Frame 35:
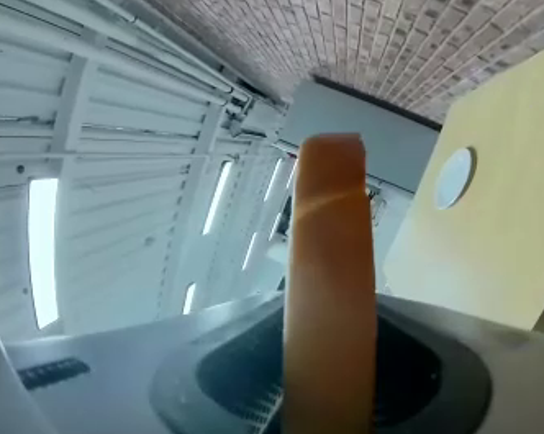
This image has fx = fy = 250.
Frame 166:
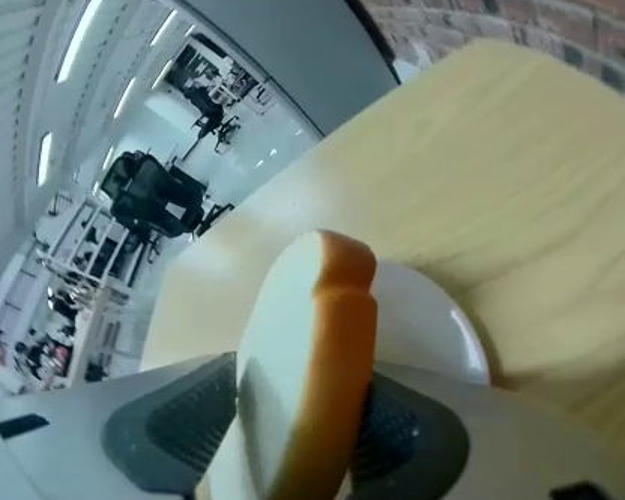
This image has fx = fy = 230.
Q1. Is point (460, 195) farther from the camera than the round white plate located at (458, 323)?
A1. yep

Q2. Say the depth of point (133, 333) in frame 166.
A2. 2.8m

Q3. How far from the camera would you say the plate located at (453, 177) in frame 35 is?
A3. 0.5m

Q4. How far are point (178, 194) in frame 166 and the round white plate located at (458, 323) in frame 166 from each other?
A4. 2.1m

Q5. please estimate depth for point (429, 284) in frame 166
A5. 0.1m

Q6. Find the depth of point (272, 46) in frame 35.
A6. 1.4m

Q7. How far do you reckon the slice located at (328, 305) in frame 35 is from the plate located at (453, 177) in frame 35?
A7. 0.6m

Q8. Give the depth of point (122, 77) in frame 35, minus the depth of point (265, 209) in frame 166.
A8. 1.6m

